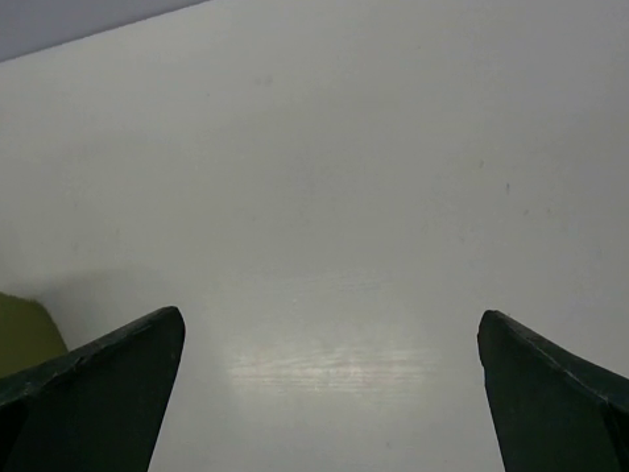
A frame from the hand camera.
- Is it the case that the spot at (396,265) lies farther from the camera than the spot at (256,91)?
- Nope
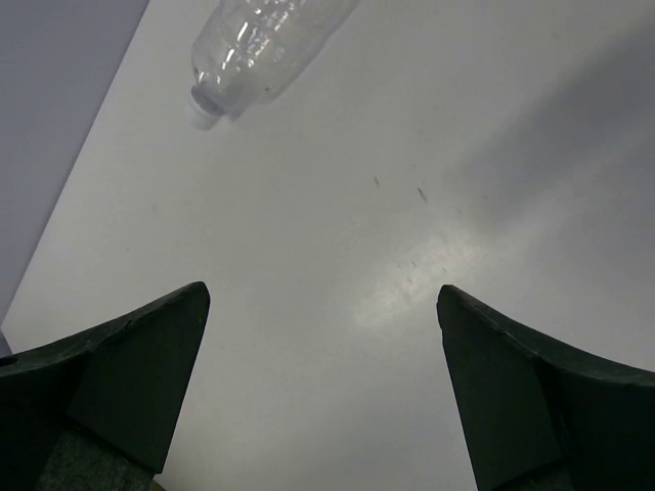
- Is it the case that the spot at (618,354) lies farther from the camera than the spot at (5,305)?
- Nope
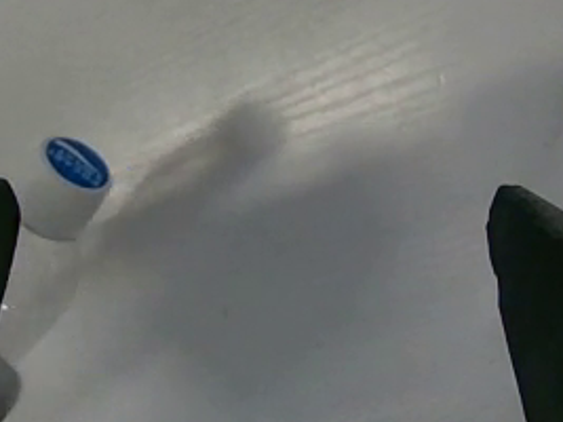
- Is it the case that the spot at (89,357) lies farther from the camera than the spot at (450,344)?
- Yep
